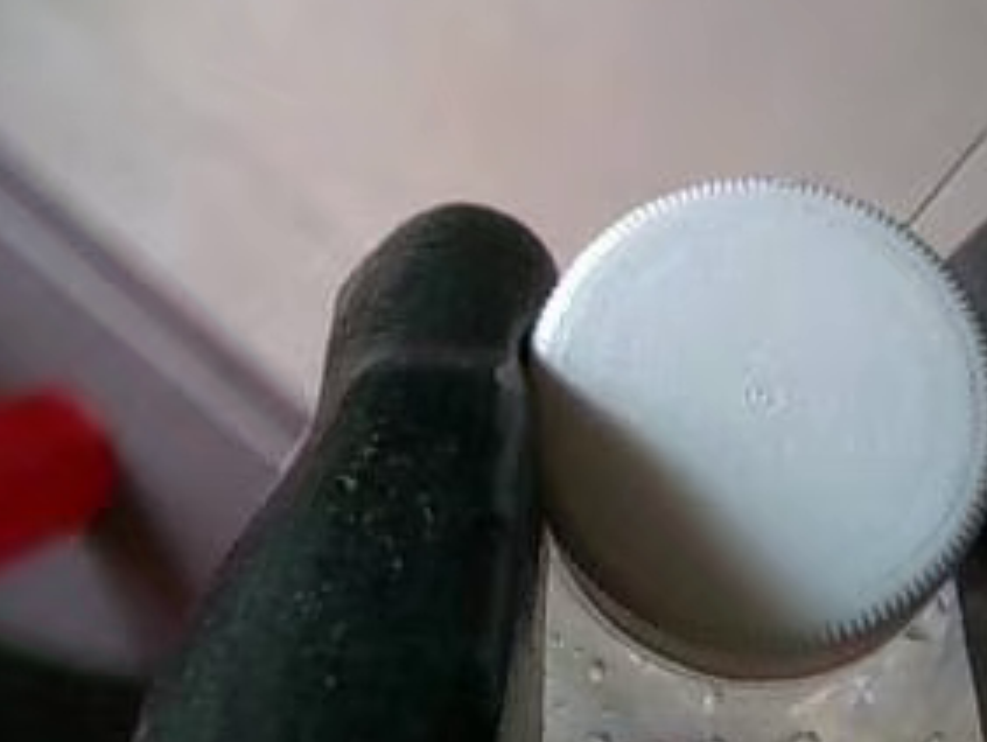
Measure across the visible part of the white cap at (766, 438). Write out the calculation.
True size ≈ 2.8 cm
Endpoints: (766, 183), (766, 673)
Size in the image = 673 - 183 = 490 px
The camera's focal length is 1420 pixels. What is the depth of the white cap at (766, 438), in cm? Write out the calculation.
Distance = focal length * true size / size in the image = 1420 * 2.8 / 490 = 8.1 cm
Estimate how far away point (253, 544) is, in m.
0.066
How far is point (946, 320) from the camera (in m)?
0.080
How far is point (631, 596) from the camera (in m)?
0.077
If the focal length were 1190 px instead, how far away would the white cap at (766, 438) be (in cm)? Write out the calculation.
Distance = focal length * true size / size in the image = 1190 * 2.8 / 490 = 6.8 cm
